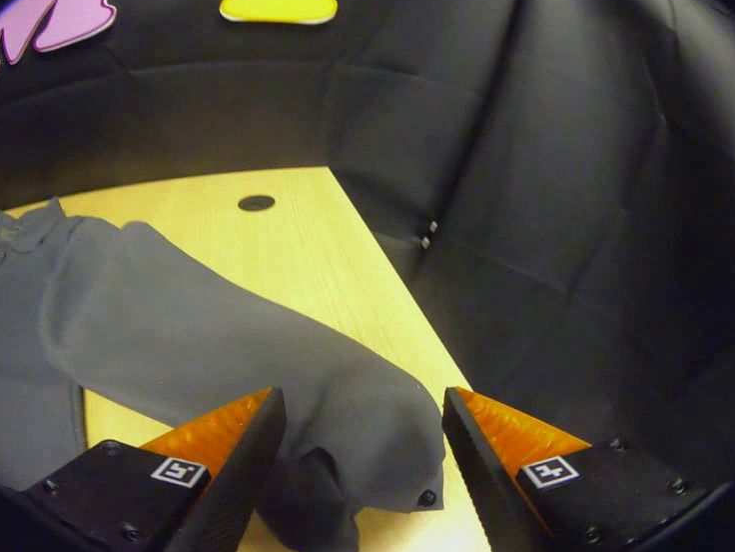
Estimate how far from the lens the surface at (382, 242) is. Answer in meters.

0.721

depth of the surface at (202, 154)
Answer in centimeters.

49.1

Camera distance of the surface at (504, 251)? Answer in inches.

20.9

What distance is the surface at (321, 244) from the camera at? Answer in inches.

15.0

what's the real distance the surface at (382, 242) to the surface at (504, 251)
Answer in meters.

0.284

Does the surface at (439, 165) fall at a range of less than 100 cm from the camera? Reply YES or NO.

YES.

